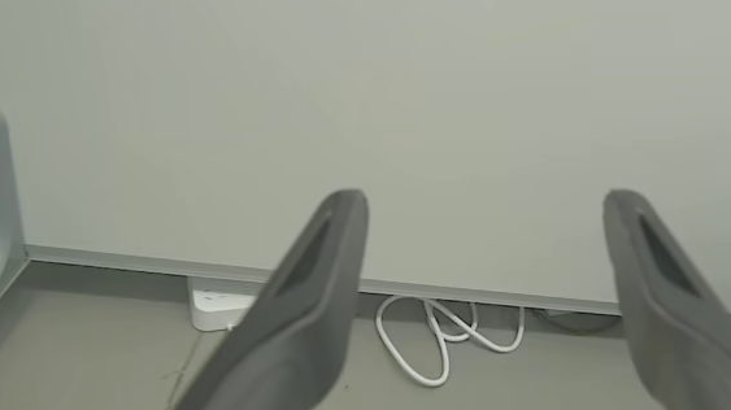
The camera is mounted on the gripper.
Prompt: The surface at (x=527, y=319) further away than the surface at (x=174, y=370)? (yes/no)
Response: Yes.

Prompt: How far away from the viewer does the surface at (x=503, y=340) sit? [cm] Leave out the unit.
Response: 83.6

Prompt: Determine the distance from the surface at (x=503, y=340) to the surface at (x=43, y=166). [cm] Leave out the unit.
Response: 56.5

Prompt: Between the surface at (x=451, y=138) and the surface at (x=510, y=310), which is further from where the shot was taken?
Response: surface at (x=510, y=310)

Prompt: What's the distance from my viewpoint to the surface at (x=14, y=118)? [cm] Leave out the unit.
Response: 70.1

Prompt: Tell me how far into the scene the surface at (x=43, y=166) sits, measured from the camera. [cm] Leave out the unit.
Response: 72.9

